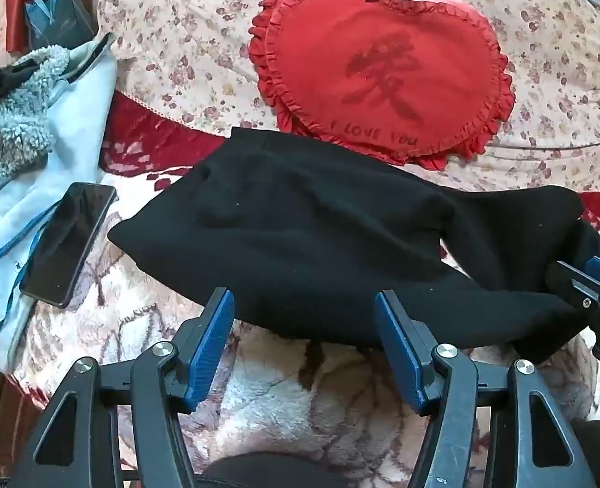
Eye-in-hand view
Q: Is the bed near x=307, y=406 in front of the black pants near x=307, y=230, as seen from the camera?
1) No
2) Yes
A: 2) Yes
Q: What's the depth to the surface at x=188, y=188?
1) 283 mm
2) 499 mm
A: 1) 283 mm
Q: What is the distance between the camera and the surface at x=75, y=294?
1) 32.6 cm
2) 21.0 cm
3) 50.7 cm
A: 2) 21.0 cm
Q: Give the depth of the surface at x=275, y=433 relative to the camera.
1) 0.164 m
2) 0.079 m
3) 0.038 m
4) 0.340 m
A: 1) 0.164 m
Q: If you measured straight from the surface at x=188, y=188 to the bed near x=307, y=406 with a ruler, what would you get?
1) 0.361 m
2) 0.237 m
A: 2) 0.237 m
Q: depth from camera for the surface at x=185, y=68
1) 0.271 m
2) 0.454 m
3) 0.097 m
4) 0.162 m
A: 2) 0.454 m
